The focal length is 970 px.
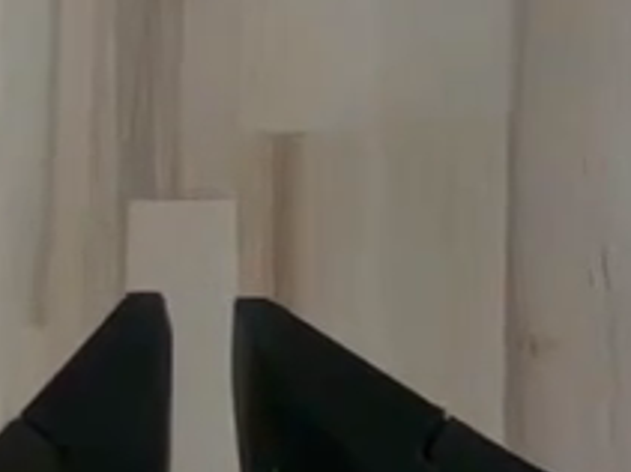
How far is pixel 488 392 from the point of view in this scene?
0.360 metres

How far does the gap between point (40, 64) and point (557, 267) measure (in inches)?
7.89

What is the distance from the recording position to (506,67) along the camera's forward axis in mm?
348

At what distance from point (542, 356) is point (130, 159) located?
16.1cm

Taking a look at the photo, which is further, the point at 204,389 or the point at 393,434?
the point at 204,389

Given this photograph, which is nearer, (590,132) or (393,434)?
(393,434)

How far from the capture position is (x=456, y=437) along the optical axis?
7.7 cm

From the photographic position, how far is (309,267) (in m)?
0.360

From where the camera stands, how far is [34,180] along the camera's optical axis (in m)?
0.364

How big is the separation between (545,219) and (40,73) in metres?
0.190

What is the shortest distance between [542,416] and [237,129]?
5.71 inches

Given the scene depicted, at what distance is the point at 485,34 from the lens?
1.142 ft

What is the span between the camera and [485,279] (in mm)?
356

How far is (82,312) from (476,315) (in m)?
0.144

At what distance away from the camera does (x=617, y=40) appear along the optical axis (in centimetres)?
34.5

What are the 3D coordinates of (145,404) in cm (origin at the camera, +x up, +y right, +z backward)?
(-1.4, -1.4, -7.8)

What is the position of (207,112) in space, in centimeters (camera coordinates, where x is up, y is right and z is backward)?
(4.6, -4.0, -35.7)

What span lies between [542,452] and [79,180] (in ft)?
0.627

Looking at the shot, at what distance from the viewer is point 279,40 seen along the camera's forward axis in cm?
35.3

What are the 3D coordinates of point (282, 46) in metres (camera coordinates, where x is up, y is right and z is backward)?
(0.069, -0.013, -0.353)
